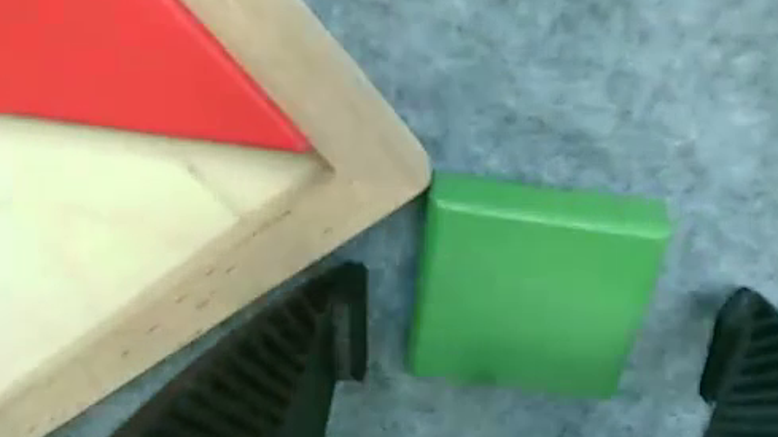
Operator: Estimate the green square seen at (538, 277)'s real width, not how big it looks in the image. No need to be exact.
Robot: 36 mm.
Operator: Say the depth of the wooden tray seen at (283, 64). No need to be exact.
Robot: 96 mm.
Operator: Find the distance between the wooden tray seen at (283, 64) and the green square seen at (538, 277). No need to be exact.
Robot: 50 mm.
